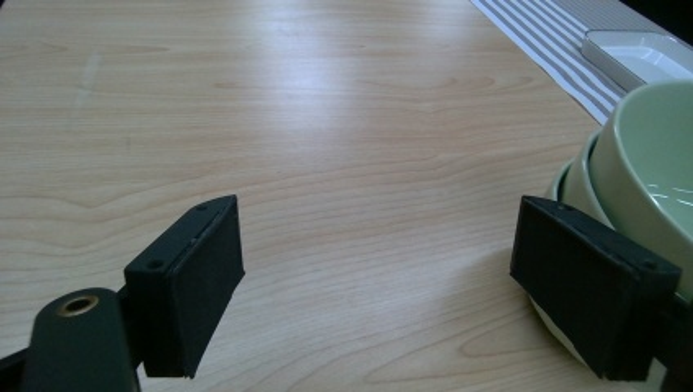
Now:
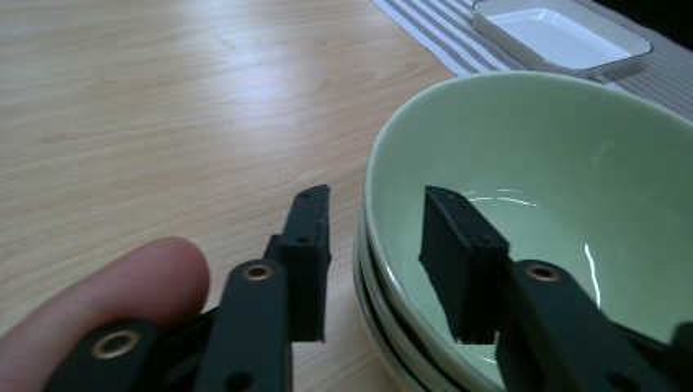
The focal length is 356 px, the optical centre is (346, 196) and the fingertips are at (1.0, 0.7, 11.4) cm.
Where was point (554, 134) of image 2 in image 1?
out of view
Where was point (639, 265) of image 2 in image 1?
out of view
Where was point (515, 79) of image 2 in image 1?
out of view
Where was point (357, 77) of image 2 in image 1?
[479, 80]
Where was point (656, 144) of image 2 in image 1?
out of view
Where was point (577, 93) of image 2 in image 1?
out of view
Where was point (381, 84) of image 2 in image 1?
[500, 90]
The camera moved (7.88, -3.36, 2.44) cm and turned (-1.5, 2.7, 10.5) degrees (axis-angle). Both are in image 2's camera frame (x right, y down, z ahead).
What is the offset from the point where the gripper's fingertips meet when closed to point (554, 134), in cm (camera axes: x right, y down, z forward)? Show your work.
Same point in image 1: out of view, so can't triangulate
Depth by eye ~ 13.9 cm
Right of the camera = (x - centre x) * depth / focal length = (554 - 346) * 13.9 / 356 = 8.1 cm
Down from the camera = (y - centre y) * depth / focal length = (134 - 196) * 13.9 / 356 = -2.4 cm
From the fingertips = (right, down, depth) - fingertips = (8.1, -2.4, 13.9) - (1.0, 0.7, 11.4) = (7.1, -3.1, 2.5) cm
Is that point where the fingertips would close? no
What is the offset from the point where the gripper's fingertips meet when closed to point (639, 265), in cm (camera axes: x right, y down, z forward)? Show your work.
Same point in image 1: out of view, so can't triangulate
Depth by eye ~ 13.5 cm
Right of the camera ~ 11.3 cm
Down from the camera ~ 2.7 cm
From the fingertips = (right, down, depth) - fingertips = (11.3, 2.7, 13.5) - (1.0, 0.7, 11.4) = (10.3, 2.0, 2.1) cm
Is that point where the fingertips would close? no
